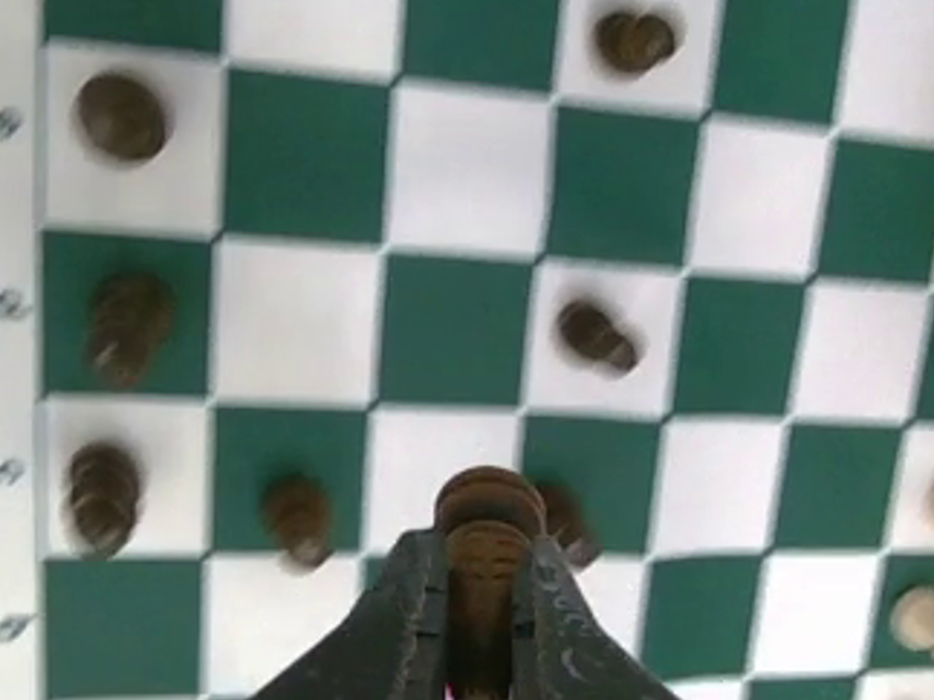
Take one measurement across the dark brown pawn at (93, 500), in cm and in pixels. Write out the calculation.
Real size ≈ 1.4 cm
Endpoints: (67, 500), (140, 500)
Size in pixels = 140 - 67 = 73 px
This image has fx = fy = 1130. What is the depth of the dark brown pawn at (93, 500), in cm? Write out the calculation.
Distance from the camera = focal length * real size / size in pixels = 1130 * 1.4 / 73 = 21.7 cm
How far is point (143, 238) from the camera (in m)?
0.244
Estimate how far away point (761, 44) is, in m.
0.269
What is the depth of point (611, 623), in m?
0.297
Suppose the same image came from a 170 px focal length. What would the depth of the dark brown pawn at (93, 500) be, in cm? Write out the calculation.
Distance from the camera = focal length * real size / size in pixels = 170 * 1.4 / 73 = 3.3 cm
